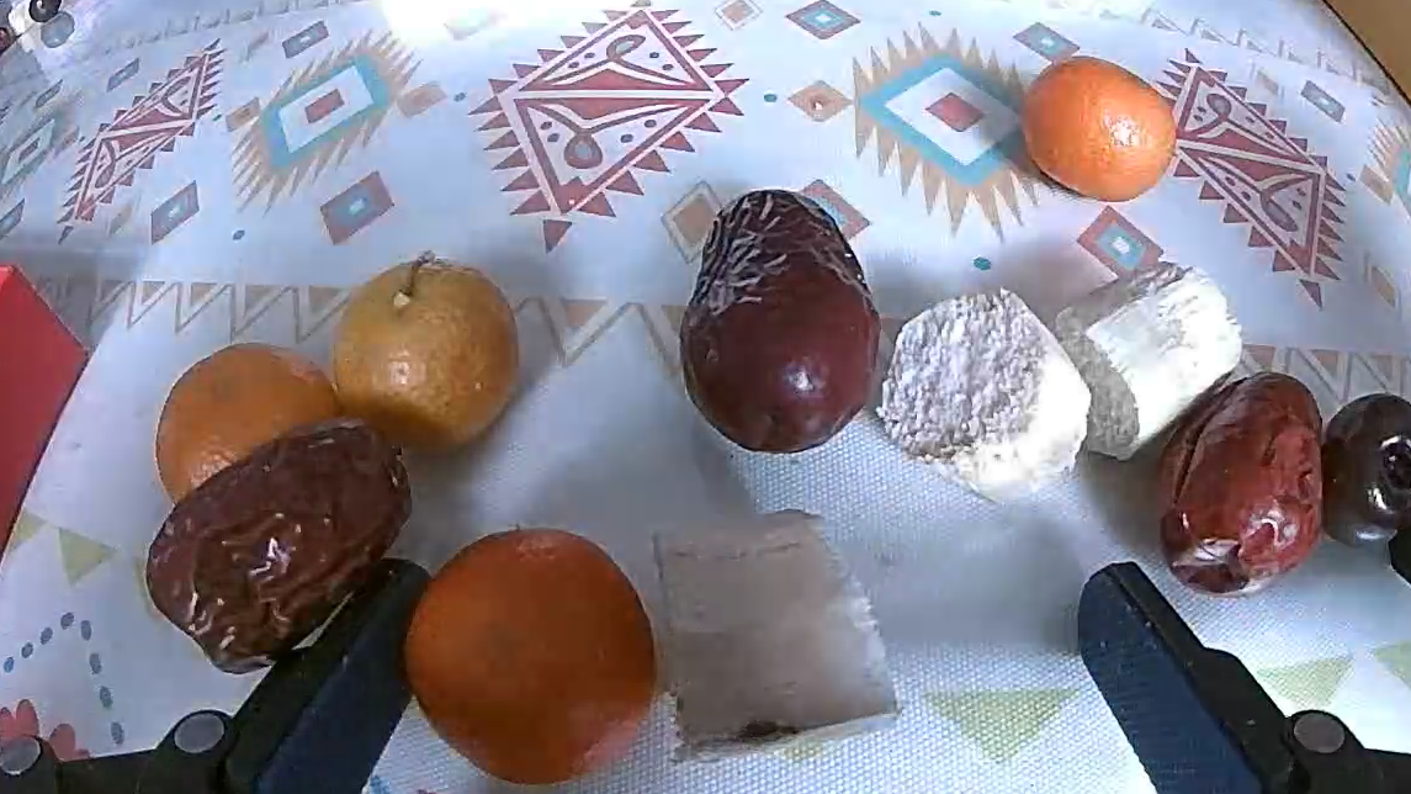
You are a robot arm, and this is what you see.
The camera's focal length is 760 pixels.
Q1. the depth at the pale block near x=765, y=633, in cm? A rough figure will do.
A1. 8 centimetres

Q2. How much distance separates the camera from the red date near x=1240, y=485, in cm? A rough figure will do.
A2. 10 centimetres

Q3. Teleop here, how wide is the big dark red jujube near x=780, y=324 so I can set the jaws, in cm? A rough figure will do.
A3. 3 centimetres

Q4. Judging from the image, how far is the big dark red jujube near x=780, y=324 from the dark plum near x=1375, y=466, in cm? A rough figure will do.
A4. 11 centimetres

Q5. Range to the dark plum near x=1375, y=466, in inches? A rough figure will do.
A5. 4 inches

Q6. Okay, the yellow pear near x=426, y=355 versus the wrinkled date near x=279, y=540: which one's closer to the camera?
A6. The wrinkled date

